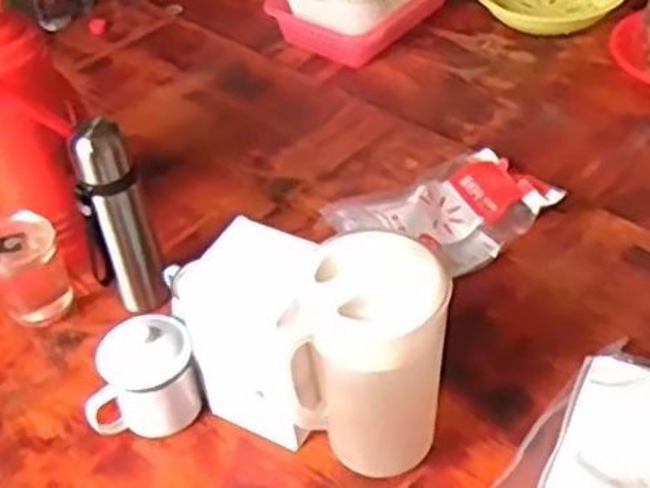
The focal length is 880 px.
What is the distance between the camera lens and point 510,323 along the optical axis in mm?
996

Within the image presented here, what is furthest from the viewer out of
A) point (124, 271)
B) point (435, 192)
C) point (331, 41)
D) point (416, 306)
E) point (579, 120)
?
point (331, 41)

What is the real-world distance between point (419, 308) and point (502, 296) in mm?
335

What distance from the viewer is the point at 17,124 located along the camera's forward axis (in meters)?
0.998

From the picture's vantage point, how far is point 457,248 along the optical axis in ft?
3.493

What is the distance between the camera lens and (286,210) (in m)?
1.176

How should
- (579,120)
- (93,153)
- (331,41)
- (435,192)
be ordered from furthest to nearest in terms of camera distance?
1. (331,41)
2. (579,120)
3. (435,192)
4. (93,153)

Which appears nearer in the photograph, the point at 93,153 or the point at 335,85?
the point at 93,153

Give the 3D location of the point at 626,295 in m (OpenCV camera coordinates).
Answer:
(0.349, 0.059, 1.019)

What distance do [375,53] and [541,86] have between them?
0.273 metres

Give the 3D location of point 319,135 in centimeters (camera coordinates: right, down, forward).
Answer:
(-0.8, -15.9, 128.9)

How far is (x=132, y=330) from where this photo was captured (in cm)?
89.8

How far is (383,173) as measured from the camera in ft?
4.074

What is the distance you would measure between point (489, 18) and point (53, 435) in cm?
99.1

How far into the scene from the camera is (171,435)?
927 mm

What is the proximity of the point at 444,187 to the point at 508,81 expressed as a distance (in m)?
0.345

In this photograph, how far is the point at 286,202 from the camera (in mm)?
1190

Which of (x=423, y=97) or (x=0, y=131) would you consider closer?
(x=0, y=131)

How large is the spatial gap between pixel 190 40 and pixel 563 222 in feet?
2.518

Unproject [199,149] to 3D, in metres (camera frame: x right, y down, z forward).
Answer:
(-0.183, -0.138, 1.279)

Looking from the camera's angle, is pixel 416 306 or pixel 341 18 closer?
pixel 416 306

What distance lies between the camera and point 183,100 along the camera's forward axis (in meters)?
1.405

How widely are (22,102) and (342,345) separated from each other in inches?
19.61
